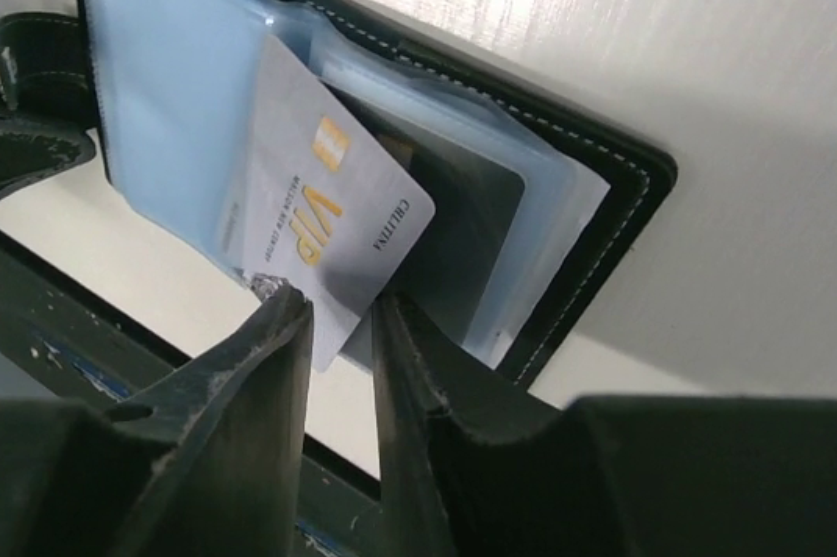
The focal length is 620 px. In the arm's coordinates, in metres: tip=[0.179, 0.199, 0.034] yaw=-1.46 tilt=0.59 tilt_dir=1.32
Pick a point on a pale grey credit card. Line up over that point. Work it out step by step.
Pale grey credit card: pixel (331, 214)
Where the gripper would land: (340, 293)
Error right in the image: about -0.004 m
Error up in the image: about 0.022 m
Image right, in the arm's axes = (cos(yaw), sin(yaw)) = (cos(-1.46), sin(-1.46)) = (0.111, -0.994)
Image up, in the arm's axes = (-sin(yaw), cos(yaw)) = (0.994, 0.111)
Move = error right * image right + error up * image up = -0.004 * (0.111, -0.994) + 0.022 * (0.994, 0.111) = (0.021, 0.006) m
New position = tip + move = (0.179, 0.199) + (0.021, 0.006) = (0.200, 0.205) m
Distance to move = sqrt(0.021^2 + 0.006^2) = 0.022 m
Lined up before moving (within 0.02 m)? 0.022 >= 0.02, so no
